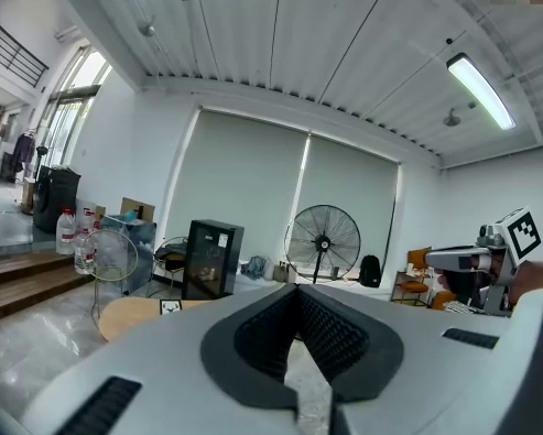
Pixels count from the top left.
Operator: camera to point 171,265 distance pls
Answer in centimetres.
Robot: 167
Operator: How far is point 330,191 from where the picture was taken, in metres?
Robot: 2.36
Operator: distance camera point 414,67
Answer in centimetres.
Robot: 85
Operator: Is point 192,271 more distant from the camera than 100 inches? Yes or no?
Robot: no
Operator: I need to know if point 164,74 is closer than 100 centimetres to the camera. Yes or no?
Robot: no
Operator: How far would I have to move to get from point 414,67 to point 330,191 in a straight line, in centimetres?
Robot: 188
